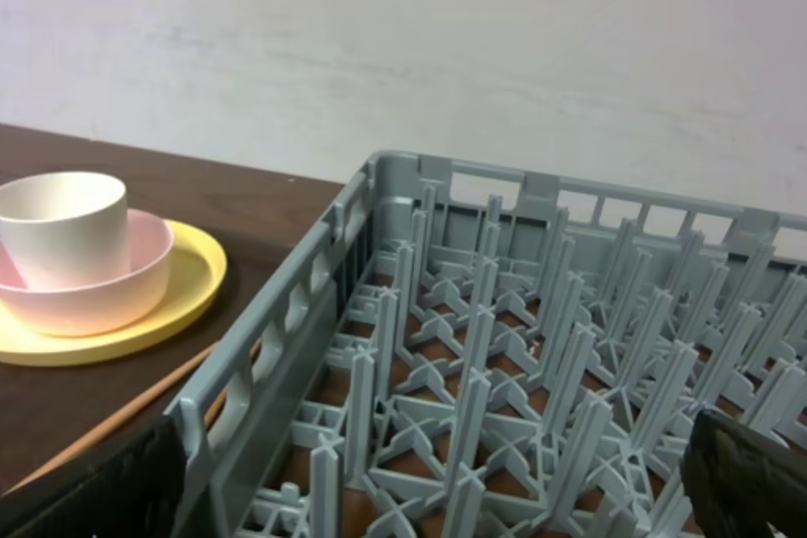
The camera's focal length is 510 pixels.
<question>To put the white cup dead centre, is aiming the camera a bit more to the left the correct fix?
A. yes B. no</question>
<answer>A.</answer>
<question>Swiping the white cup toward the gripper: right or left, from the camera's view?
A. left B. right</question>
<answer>B.</answer>
